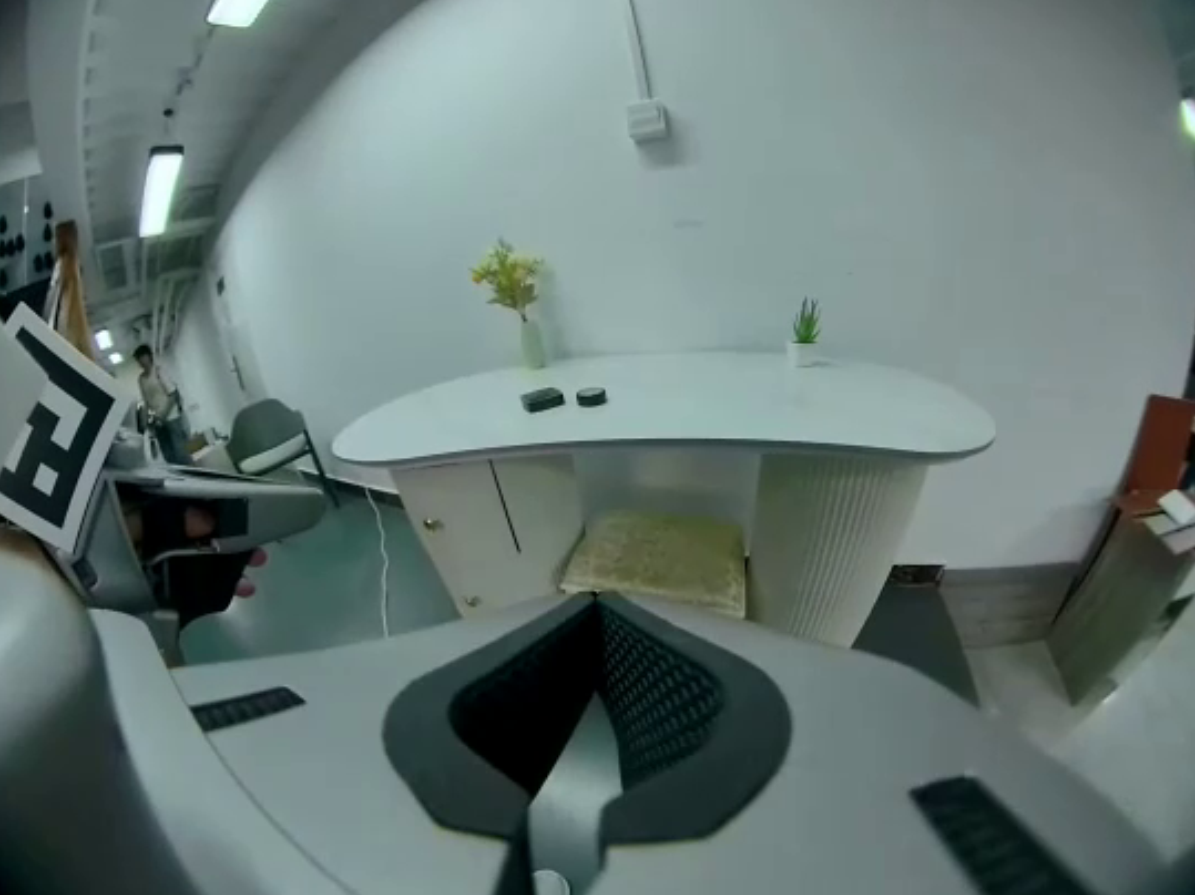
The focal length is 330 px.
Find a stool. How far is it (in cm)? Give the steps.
Pixel: (661, 557)
Edges: (575, 546), (746, 569)
Span in pixels = √((746 − 575)² + (569 − 546)²) = 173 px
Actual span ≈ 36.0 cm
Distance from the camera = focal length × actual span ÷ span in pixels = 330 × 36.0 ÷ 173 = 68.7 cm
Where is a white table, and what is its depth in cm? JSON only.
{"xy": [785, 422], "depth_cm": 42.3}
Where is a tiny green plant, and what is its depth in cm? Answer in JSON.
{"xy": [805, 324], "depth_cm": 60.5}
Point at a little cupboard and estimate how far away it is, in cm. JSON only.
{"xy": [484, 519], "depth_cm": 59.4}
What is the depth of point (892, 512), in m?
0.398
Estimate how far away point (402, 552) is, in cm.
139.5
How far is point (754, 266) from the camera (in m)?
0.726
